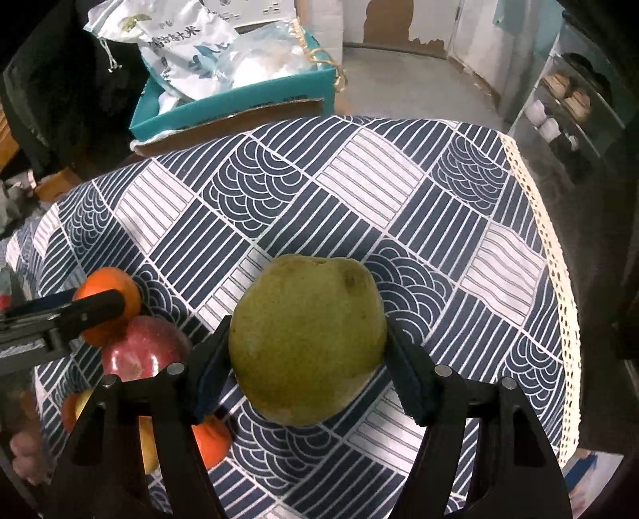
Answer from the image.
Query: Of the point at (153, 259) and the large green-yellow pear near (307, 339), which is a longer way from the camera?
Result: The point at (153, 259).
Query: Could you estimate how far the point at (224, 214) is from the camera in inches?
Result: 7.9in.
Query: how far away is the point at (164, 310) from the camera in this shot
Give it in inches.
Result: 7.0in.
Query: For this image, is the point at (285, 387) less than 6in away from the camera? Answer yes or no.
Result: Yes.
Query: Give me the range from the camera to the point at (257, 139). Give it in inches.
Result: 8.0in.
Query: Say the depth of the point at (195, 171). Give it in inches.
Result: 7.9in.
